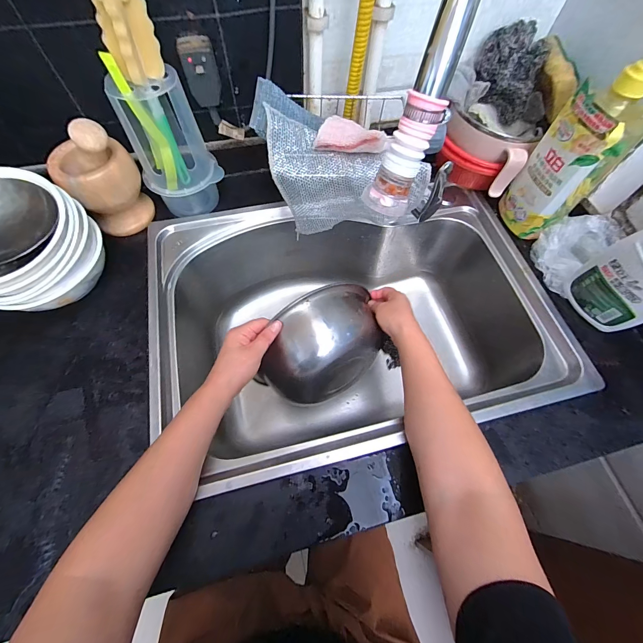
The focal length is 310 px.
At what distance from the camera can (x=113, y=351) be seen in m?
0.415

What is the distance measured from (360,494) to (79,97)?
0.640 meters

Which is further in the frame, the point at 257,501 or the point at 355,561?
the point at 355,561

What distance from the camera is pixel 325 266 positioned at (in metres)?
0.653

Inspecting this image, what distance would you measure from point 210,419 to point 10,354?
31.1 centimetres

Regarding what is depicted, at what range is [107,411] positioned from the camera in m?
0.383

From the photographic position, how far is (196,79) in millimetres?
406

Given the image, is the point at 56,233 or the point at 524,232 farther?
the point at 524,232

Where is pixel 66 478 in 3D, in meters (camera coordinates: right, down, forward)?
(-0.298, 0.184, 0.357)

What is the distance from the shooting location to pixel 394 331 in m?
0.420

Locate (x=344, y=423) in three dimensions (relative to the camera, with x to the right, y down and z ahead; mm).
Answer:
(43, 190, 574)

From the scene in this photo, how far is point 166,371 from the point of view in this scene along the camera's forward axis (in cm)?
40.5

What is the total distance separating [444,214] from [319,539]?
0.529 meters

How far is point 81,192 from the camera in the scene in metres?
0.412

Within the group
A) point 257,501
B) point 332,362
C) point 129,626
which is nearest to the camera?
point 129,626

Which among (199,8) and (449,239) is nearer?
(199,8)

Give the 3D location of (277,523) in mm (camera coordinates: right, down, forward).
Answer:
(-49, 225, 341)

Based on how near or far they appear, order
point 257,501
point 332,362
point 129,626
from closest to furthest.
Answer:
point 129,626 → point 257,501 → point 332,362

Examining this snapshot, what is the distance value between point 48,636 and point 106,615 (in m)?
0.035

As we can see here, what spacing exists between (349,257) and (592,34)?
0.474m

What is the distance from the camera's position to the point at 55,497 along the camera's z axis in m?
0.349

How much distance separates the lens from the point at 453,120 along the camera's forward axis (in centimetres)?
50.0

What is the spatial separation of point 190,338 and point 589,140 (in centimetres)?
64.9
